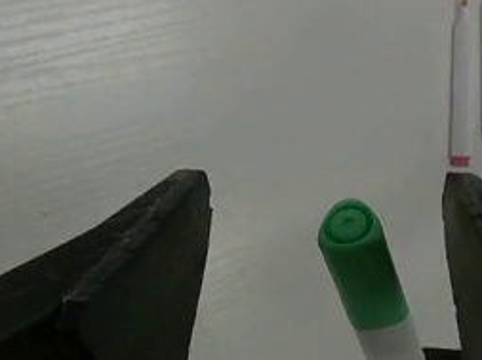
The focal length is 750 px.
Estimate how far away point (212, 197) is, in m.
0.35
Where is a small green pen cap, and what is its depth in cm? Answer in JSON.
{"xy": [355, 252], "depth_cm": 13.7}
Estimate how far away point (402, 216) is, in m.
0.45
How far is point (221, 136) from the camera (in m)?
0.36
